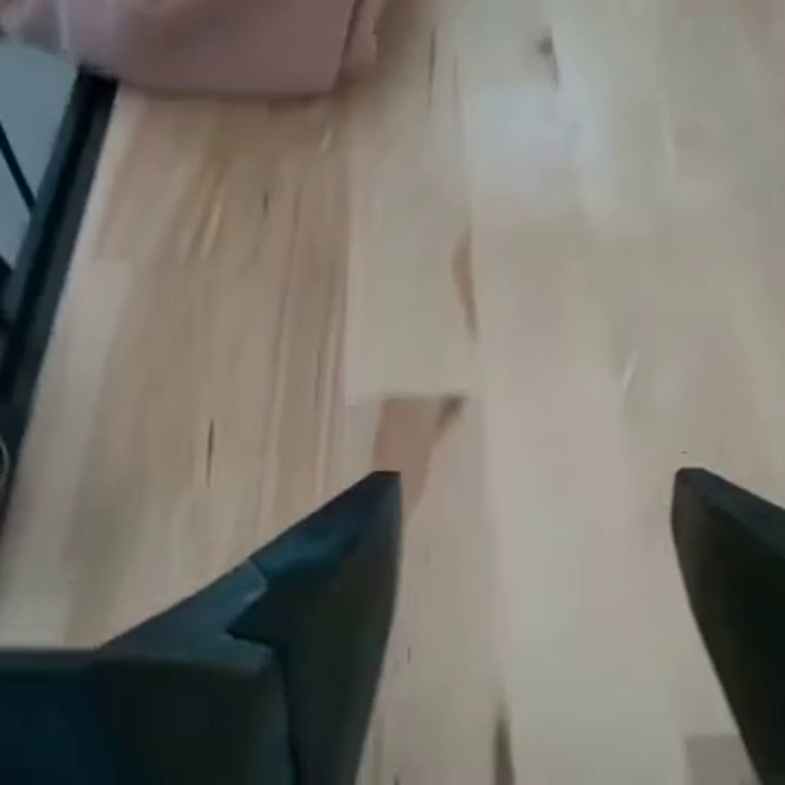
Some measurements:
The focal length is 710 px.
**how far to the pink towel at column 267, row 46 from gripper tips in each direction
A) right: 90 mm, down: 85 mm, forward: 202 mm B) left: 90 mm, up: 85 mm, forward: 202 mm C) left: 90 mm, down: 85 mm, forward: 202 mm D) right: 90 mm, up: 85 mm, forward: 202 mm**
B

